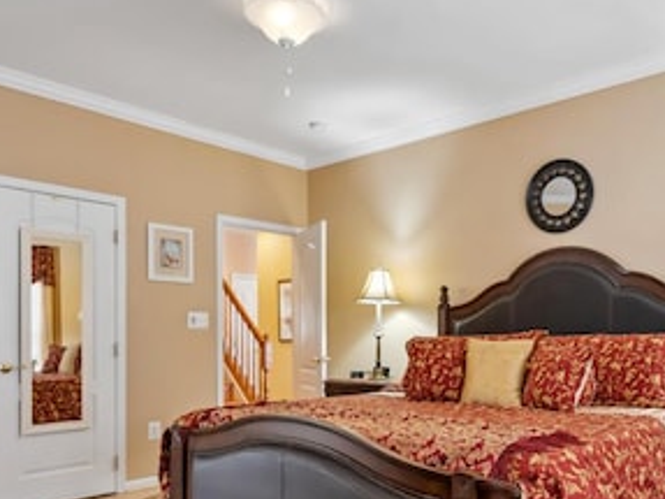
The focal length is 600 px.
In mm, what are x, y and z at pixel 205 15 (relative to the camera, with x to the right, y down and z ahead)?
(-582, -1141, 3390)

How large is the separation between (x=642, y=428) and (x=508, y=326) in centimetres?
184

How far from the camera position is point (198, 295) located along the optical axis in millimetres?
5006

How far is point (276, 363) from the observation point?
7.57 m

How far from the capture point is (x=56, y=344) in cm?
432

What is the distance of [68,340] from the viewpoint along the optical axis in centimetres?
436

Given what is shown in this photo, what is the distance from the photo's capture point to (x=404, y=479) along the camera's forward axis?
177 centimetres

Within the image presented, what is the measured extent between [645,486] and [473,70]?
274 centimetres

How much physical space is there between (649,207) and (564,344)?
1078 mm

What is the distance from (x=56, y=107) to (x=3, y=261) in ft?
3.55

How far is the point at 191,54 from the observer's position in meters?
3.85

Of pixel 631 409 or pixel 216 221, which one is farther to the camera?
pixel 216 221

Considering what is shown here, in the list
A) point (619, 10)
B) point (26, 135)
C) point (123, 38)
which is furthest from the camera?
point (26, 135)

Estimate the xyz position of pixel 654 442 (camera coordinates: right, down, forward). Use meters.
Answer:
(1.24, 0.73, 2.02)

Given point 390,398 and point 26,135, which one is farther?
point 26,135

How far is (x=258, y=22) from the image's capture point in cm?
288

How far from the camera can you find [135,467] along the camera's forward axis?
178 inches

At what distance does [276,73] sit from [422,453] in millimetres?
2880

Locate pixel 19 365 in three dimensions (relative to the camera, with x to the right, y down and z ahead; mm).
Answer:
(-1931, 785, 4195)

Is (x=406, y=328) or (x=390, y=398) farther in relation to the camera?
(x=406, y=328)

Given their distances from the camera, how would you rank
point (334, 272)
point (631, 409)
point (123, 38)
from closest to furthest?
point (631, 409) → point (123, 38) → point (334, 272)

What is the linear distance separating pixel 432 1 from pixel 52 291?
304cm

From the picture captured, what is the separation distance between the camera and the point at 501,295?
3988mm
